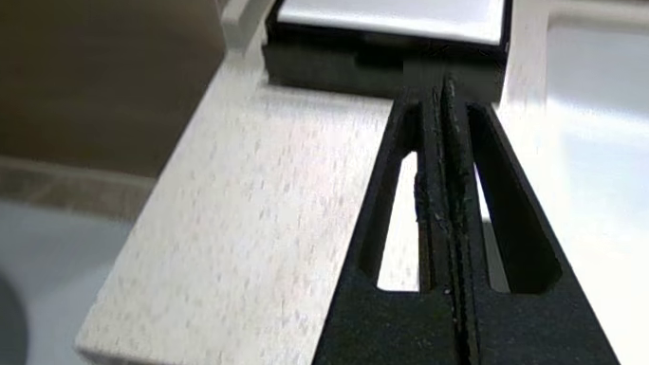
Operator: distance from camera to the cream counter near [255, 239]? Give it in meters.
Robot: 0.489
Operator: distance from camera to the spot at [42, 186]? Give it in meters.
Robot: 0.868
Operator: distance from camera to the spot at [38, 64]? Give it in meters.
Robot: 0.733
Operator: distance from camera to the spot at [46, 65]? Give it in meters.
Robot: 0.732
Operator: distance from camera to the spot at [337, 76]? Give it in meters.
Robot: 0.546
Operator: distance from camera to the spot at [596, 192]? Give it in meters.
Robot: 0.640
